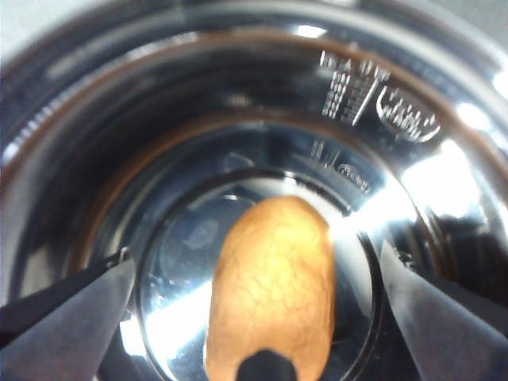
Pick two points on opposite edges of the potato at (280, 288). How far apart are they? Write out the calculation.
True span: about 4.8 cm
Edge pixels: (213, 287), (334, 290)
Span in pixels = sqrt((334 - 213)^2 + (290 - 287)^2) = 121 px
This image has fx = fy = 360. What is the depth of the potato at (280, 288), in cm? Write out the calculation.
Depth = focal length * true span / span in pixels = 360 * 4.8 / 121 = 14.3 cm
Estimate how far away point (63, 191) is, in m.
0.156
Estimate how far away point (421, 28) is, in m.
0.128
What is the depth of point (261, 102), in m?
0.176
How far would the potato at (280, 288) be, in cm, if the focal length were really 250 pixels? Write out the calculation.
Depth = focal length * true span / span in pixels = 250 * 4.8 / 121 = 9.9 cm
